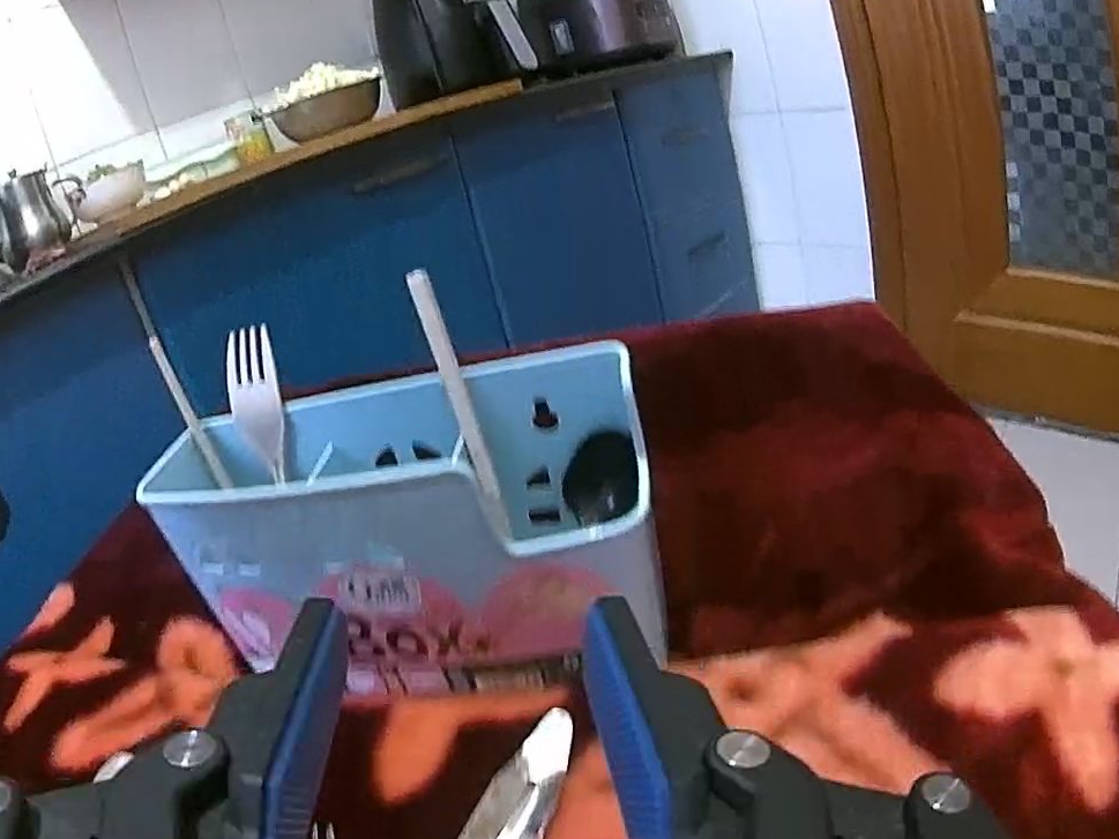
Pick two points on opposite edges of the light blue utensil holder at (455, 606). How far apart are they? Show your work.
Real span ≈ 12.4 cm
Edge pixels: (374, 384), (433, 691)
Apparent span = √((433 − 374)² + (691 − 384)²) = 313 px
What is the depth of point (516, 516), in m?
0.294
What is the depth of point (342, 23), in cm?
127.2
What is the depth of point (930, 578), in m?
0.241
